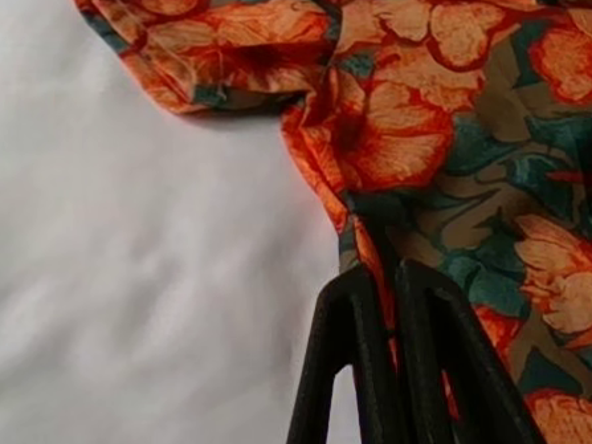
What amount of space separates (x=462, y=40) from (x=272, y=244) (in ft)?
0.620

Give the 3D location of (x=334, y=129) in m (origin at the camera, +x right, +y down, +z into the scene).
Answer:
(0.019, -0.044, 0.430)

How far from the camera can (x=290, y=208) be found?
392 millimetres

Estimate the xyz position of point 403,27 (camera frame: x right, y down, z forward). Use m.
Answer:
(0.060, -0.106, 0.496)

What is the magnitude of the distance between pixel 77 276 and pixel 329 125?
0.149 metres

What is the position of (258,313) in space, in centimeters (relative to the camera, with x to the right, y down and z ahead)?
(-1.4, 3.7, 34.4)

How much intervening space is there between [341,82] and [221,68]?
2.57 inches

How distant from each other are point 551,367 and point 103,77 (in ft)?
0.928

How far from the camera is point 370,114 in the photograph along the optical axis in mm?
451

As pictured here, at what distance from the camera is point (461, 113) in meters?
0.446

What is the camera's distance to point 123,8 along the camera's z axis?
1.714 ft

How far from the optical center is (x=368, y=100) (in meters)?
0.460

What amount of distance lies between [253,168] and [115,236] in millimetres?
76

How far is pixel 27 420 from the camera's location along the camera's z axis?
0.304 m

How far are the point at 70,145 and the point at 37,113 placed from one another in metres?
0.034

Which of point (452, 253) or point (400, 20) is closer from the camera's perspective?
point (452, 253)

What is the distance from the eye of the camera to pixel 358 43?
0.490 m

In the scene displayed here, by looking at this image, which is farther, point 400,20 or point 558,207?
point 400,20

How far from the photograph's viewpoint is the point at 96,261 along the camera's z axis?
1.194 feet

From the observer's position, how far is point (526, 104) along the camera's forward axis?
1.497ft
